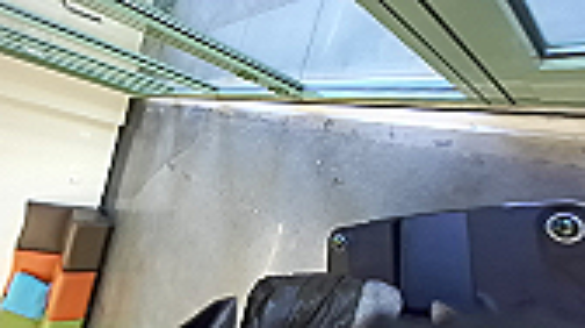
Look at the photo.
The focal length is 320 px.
Prompt: How far apart are point (402, 113) and point (252, 221) in real space, point to point in inches?
Response: 40.2

Prompt: Estimate, in the real 3D scene, the distance from point (541, 259) to point (457, 134). I need it in inches.
Response: 20.9

Prompt: Range to point (252, 221) in inches?
Response: 71.2

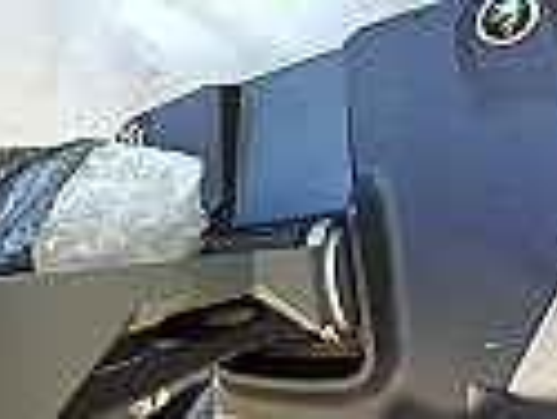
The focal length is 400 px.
Prompt: How far apart are point (523, 242) and point (86, 100) in real space, point to point in inches?
Response: 46.7

Prompt: Estimate, in the real 3D scene, the distance from point (389, 131) to point (86, 363). I need it in inches.
Response: 13.9

Prompt: Range to point (523, 242) in inches?
Response: 14.0

